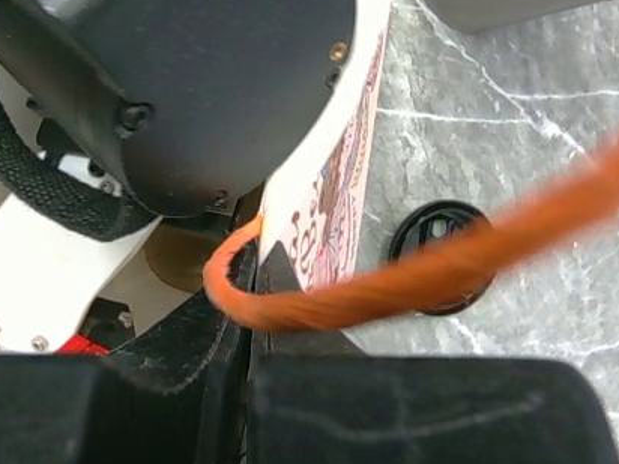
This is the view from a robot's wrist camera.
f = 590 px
The gap from the gripper tips to the black round lid is around 33.5 centimetres.
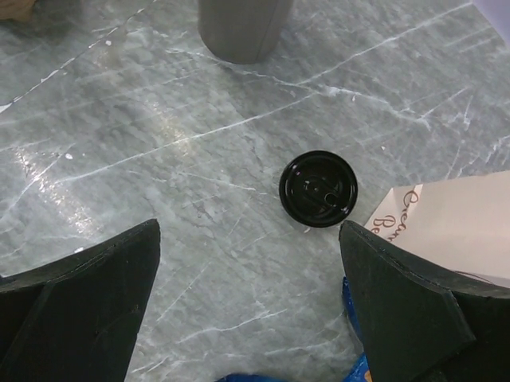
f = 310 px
The gap from the gripper tips to the black lid is around 24.3 centimetres.
